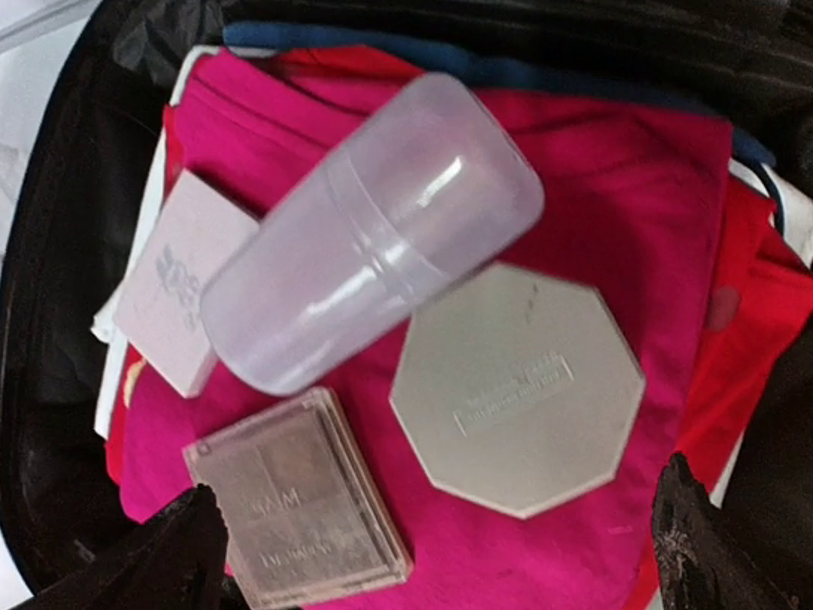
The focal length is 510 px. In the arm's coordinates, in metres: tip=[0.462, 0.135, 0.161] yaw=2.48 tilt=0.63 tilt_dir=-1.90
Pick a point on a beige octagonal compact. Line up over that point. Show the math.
Beige octagonal compact: pixel (515, 390)
Where the gripper would land: (465, 475)
Gap right in the image ≈ 0.013 m
Gap up in the image ≈ 0.024 m
Image right, in the arm's axes = (cos(yaw), sin(yaw)) = (cos(2.48), sin(2.48)) = (-0.789, 0.614)
Image up, in the arm's axes = (-sin(yaw), cos(yaw)) = (-0.614, -0.789)
Move = gap right × image right + gap up × image up = 0.013 × (-0.789, 0.614) + 0.024 × (-0.614, -0.789) = (-0.025, -0.011) m
New position = tip + move = (0.462, 0.135) + (-0.025, -0.011) = (0.437, 0.124) m
Distance to move = √((-0.025)² + (-0.011)²) = 0.027 m
Lined up to begin with (within 0.02 m)? 0.027 ≥ 0.02, so no
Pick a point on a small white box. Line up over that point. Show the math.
Small white box: pixel (181, 279)
Where the gripper would land: (465, 475)
Gap right in the image ≈ -0.111 m
Gap up in the image ≈ 0.057 m
Image right, in the arm's axes = (cos(yaw), sin(yaw)) = (cos(2.48), sin(2.48)) = (-0.789, 0.614)
Image up, in the arm's axes = (-sin(yaw), cos(yaw)) = (-0.614, -0.789)
Move = gap right × image right + gap up × image up = -0.111 × (-0.789, 0.614) + 0.057 × (-0.614, -0.789) = (0.053, -0.113) m
New position = tip + move = (0.462, 0.135) + (0.053, -0.113) = (0.515, 0.022) m
Distance to move = √(0.053² + (-0.113)²) = 0.125 m
Lined up to begin with (within 0.02 m)? 0.125 ≥ 0.02, so no
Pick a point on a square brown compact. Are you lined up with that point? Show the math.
Square brown compact: pixel (297, 500)
Where the gripper would land: (465, 475)
Gap right in the image ≈ -0.058 m
Gap up in the image ≈ -0.018 m
Image right, in the arm's axes = (cos(yaw), sin(yaw)) = (cos(2.48), sin(2.48)) = (-0.789, 0.614)
Image up, in the arm's axes = (-sin(yaw), cos(yaw)) = (-0.614, -0.789)
Move = gap right × image right + gap up × image up = -0.058 × (-0.789, 0.614) + (-0.018) × (-0.614, -0.789) = (0.057, -0.021) m
New position = tip + move = (0.462, 0.135) + (0.057, -0.021) = (0.519, 0.114) m
Distance to move = √(0.057² + (-0.021)²) = 0.061 m
Lined up (within 0.02 m)? 0.061 ≥ 0.02, so no
